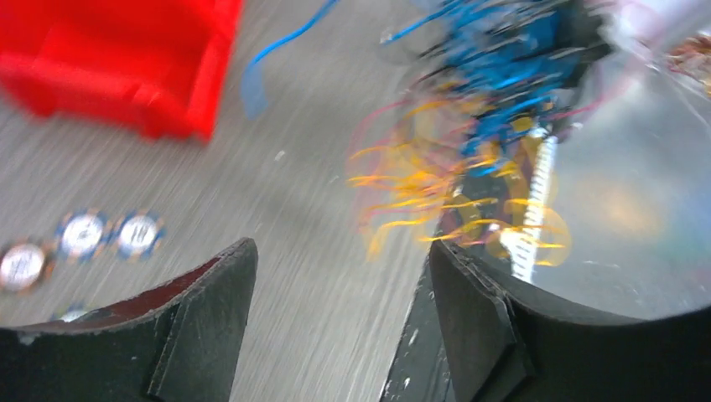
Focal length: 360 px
* **the red plastic bin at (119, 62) left/right of gripper:** Left.
* **fingertip approach offset of the red plastic bin:** 10 inches.
